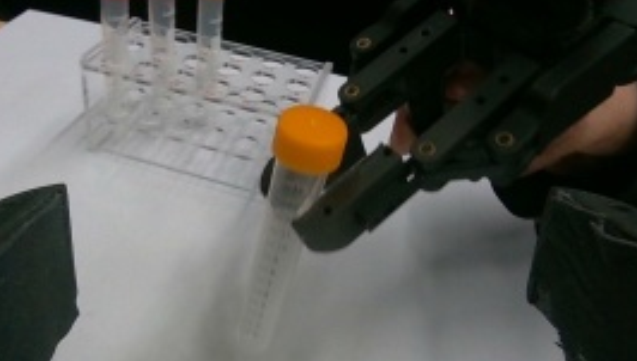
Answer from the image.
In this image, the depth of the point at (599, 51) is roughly 0.170 m.
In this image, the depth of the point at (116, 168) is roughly 0.354 m.
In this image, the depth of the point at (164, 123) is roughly 0.360 m.
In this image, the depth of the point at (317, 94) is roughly 0.343 m.
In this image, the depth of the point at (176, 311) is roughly 0.273 m.
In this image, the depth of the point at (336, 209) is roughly 0.165 m.
